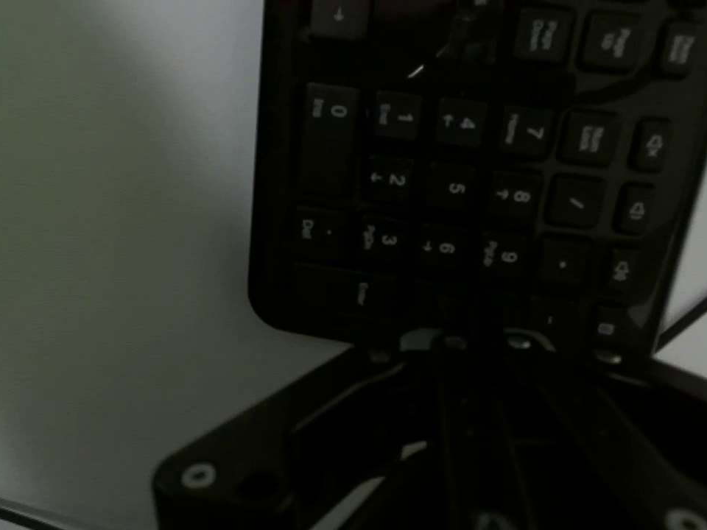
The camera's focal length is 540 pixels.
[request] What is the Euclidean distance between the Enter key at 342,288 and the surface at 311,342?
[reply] Approx. 3.3 centimetres.
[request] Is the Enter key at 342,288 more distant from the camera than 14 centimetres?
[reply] Yes.
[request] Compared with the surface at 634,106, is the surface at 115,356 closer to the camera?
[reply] No.
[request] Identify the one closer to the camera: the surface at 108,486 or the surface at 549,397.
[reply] The surface at 549,397.
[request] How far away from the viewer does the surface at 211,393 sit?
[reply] Approx. 21.0 centimetres.
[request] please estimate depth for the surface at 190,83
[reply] Approx. 17.9 centimetres.
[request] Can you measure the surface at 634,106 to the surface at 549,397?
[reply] Approx. 10.2 centimetres.
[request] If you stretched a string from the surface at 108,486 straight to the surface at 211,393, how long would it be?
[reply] Approx. 6.4 centimetres.
